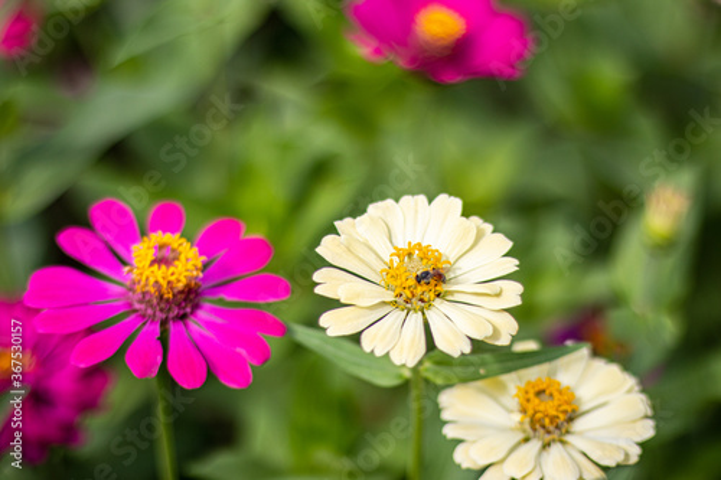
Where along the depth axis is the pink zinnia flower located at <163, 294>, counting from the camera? Maybe 28.4 cm.
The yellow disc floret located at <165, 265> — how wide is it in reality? 1.8 cm or so.
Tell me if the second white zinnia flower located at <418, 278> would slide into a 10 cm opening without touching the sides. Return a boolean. True
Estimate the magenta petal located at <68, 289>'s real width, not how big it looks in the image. I'd say 0.9 cm.
